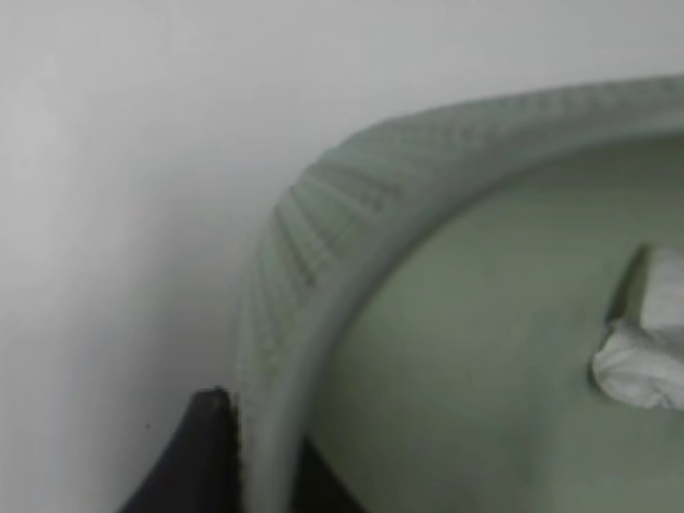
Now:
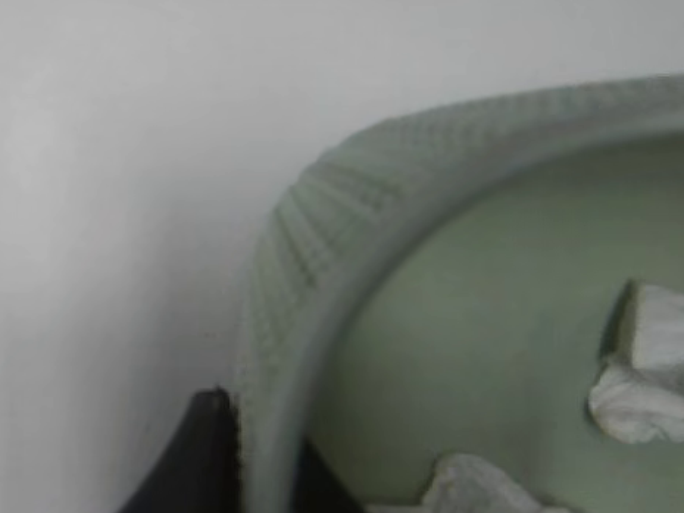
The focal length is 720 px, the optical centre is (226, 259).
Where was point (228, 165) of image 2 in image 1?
[228, 164]
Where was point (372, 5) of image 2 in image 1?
[373, 3]
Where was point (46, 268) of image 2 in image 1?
[45, 268]
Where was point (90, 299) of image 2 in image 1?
[89, 299]
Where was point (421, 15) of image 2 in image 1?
[422, 13]
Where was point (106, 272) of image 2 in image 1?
[106, 272]
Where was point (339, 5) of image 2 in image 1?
[339, 3]
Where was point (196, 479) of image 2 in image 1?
on the gripper
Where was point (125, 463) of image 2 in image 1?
[125, 464]
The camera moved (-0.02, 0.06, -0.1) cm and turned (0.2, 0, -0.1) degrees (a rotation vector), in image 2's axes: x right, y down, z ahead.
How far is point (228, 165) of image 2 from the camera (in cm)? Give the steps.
Match in image 1: (228, 164)
Lens distortion: small
With the camera's turn undone = (228, 164) rotated by (-0.2, 0, 0.1) degrees = (228, 167)
Disparity in y = 167 - 165 = 2 px, too small to triangulate
Depth ~ 23.9 cm
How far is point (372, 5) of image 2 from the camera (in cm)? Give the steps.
Match in image 1: (373, 3)
Lens distortion: small
With the camera's turn undone = (373, 3) rotated by (-0.2, 0, 0.1) degrees = (373, 6)
Disparity in x = 373 - 372 = 1 px, too small to triangulate
Depth ~ 23.9 cm
